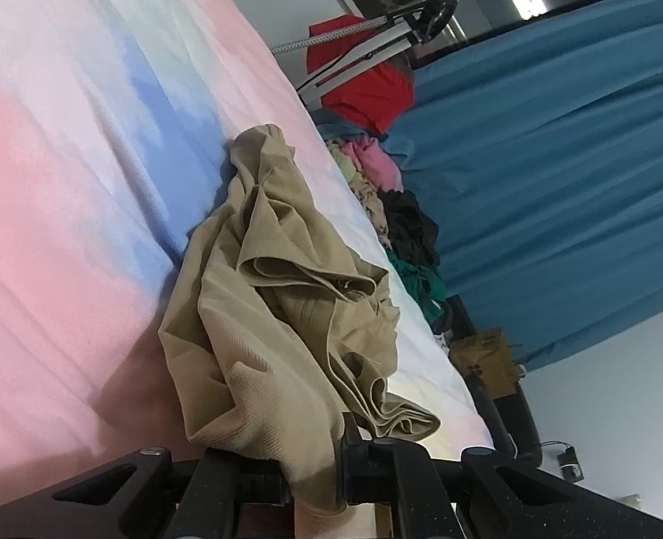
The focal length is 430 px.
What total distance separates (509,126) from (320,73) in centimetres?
88.3

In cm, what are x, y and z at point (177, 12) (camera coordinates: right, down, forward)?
(-15.8, -27.9, 37.8)

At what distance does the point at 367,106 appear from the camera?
4.278 feet

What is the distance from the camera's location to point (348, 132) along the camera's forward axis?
57.19 inches

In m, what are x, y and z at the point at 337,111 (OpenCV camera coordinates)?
(0.022, -0.514, 1.333)

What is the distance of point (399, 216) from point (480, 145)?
0.501 metres

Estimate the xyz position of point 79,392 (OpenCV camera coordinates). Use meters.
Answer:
(-0.097, 0.045, 0.140)

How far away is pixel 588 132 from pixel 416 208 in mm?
883

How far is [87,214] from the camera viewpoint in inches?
7.08

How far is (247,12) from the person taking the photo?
1.453 m

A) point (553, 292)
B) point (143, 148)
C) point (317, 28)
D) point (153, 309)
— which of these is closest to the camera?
point (153, 309)

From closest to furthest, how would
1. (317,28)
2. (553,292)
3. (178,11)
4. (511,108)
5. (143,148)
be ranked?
1. (143,148)
2. (178,11)
3. (317,28)
4. (511,108)
5. (553,292)

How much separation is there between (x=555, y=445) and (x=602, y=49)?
1749 millimetres

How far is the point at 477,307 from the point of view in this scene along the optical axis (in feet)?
6.506

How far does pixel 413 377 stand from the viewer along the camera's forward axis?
592 mm

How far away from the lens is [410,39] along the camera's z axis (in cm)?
114.5

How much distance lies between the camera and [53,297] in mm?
147

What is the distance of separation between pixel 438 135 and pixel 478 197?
0.329 m

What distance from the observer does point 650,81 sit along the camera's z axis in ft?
4.496

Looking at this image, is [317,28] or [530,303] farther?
[530,303]

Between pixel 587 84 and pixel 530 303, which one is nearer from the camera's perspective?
pixel 587 84

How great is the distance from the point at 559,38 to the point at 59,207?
5.913 ft

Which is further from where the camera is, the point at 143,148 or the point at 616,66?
the point at 616,66
